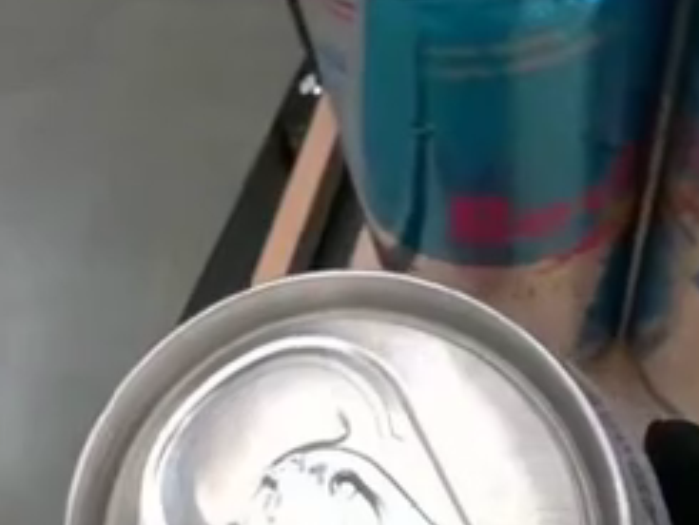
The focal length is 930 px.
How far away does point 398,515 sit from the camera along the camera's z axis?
3.33 inches

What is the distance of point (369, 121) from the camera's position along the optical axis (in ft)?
0.439

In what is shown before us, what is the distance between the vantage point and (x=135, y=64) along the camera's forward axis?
151.6cm

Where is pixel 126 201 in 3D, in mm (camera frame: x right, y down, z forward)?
(-343, -94, 1386)

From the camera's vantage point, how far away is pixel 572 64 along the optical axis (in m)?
0.115

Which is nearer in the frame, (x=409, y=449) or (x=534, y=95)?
(x=409, y=449)

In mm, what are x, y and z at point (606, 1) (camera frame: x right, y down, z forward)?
(28, -29, 109)

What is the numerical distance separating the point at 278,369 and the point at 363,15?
0.150 feet

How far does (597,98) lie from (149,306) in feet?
3.979

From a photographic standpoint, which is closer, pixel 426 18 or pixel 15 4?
pixel 426 18

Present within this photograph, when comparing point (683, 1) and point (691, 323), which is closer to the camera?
point (683, 1)

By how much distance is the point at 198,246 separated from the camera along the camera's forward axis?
132.4cm

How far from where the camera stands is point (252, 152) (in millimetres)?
1387

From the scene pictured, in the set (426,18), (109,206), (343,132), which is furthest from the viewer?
(109,206)

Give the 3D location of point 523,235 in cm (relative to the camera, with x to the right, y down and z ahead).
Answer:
(2.6, -0.4, 14.8)

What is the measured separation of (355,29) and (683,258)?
66 mm

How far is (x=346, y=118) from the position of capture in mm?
140

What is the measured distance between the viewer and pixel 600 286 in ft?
0.556

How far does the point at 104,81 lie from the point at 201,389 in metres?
1.508

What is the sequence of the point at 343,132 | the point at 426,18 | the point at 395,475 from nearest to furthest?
the point at 395,475 → the point at 426,18 → the point at 343,132

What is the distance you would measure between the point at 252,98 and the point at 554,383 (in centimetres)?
138.5

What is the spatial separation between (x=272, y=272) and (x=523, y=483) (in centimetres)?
19.5

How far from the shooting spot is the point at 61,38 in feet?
5.186
